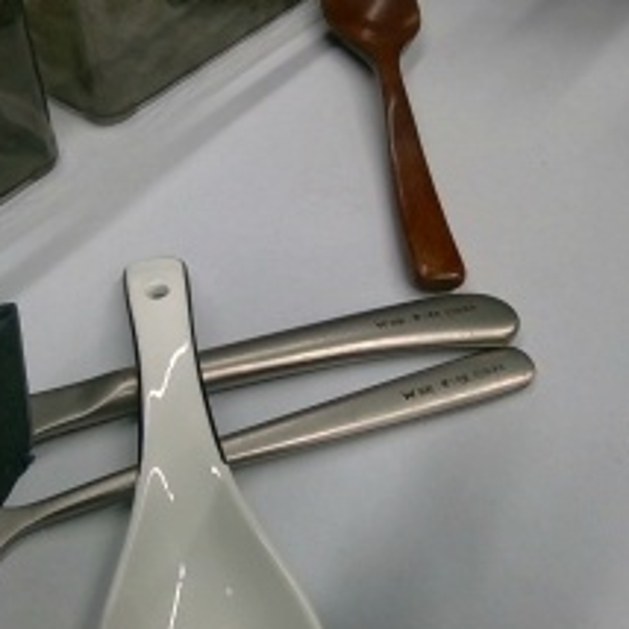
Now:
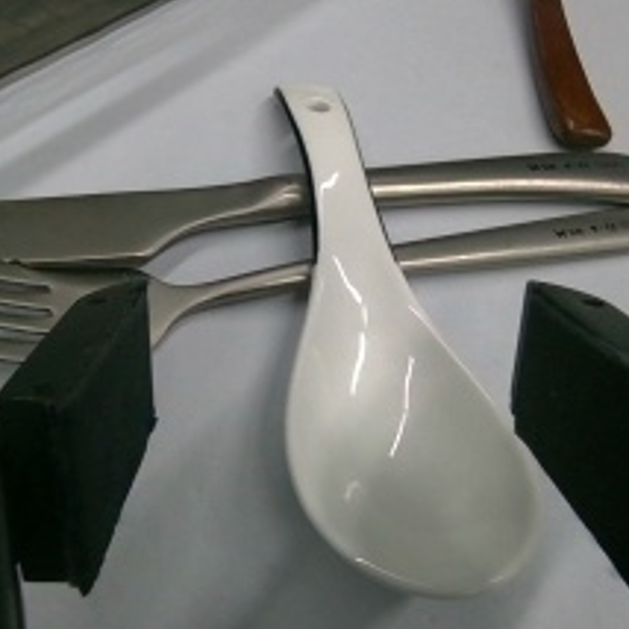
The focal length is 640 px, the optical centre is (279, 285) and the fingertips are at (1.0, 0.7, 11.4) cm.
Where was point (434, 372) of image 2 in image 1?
[255, 587]
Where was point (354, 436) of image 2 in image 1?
out of view
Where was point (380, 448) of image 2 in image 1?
out of view
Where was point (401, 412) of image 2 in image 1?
out of view
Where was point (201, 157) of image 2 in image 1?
[48, 353]
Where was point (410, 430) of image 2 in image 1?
out of view
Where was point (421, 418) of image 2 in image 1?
out of view
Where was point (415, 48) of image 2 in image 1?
[275, 201]
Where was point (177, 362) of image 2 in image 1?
[6, 595]
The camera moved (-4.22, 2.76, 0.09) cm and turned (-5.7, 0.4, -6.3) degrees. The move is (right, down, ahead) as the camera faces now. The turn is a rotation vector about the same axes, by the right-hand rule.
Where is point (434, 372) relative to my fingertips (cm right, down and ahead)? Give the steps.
Match in image 1: (255, 587)
Lens distortion: small
Without the rotation = (255, 587) rotated by (5.7, -0.4, 6.3) degrees = (223, 508)
Parallax in x = 223 − 434 = -211 px
Pixels from centre = 223 − 279 = -56 px
Depth = (focal length × move right − pixels from centre × move ahead) / parallax = (640 × (-4.22) − (-56) × 0.09) / (-211) = (-2700.8 − (-5.04)) / (-211) = -2695.76 / (-211) = 12.8 cm
Right of the camera = (x − centre x) × depth / focal length = (434 − 279) × 12.8 / 640 = 3.1 cm
Down from the camera = (y − centre y) × depth / focal length = (372 − 285) × 12.8 / 640 = 1.7 cm
Offset = (right, down, depth) − fingertips = (3.1, 1.7, 12.8) − (1.0, 0.7, 11.4) = (2.1, 1.0, 1.4) cm
Between the fingers? maybe
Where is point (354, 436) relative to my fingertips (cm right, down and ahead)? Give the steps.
Match in image 1: out of view, so can't triangulate
Estimated depth ≈ 12.2 cm
Right of the camera = (x − centre x) × depth / focal length = (354 − 279) × 12.2 / 640 = 1.4 cm
Down from the camera = (y − centre y) × depth / focal length = (436 − 285) × 12.2 / 640 = 2.9 cm
Offset = (right, down, depth) − fingertips = (1.4, 2.9, 12.2) − (1.0, 0.7, 11.4) = (0.4, 2.2, 0.8) cm
Between the fingers? no
